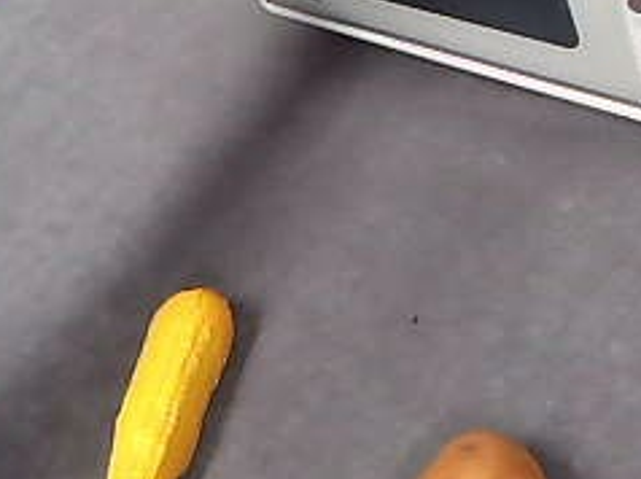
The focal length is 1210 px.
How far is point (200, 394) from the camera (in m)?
0.649
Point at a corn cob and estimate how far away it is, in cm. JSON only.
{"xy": [187, 345], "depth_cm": 65.1}
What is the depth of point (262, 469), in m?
0.629
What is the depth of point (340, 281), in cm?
68.9
